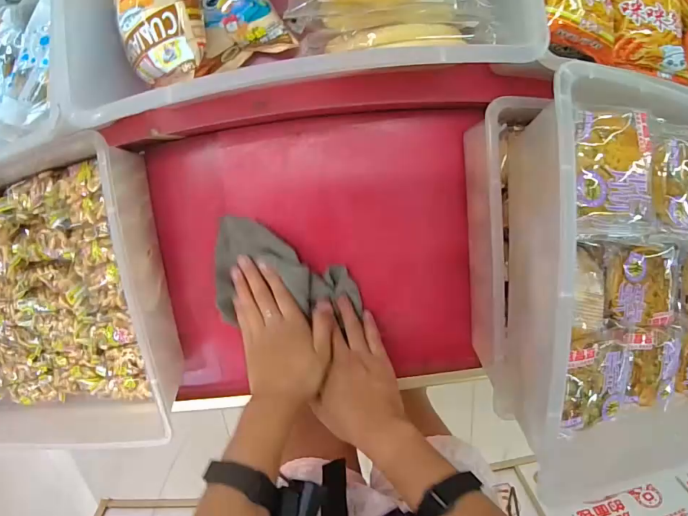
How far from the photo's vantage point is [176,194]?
46.2 cm

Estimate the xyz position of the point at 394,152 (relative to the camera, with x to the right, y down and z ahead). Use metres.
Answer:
(0.051, -0.111, 0.455)

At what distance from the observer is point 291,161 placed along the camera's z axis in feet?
1.502

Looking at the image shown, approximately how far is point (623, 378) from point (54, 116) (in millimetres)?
463

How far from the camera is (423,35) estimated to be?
27.6 centimetres

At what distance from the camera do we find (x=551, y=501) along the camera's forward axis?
3.668ft

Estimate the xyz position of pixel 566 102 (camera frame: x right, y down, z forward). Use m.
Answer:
(0.134, -0.101, 0.238)

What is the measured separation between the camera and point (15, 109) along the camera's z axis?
0.853ft

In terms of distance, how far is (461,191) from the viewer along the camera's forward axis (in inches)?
18.46

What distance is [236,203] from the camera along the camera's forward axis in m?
0.468

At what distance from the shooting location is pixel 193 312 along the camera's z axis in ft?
1.622

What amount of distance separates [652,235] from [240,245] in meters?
0.395

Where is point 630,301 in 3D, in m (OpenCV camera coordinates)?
(0.246, 0.028, 0.325)

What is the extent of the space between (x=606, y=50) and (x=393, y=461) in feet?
1.289

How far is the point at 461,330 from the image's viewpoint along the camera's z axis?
1.628ft

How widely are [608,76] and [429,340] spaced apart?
13.88 inches
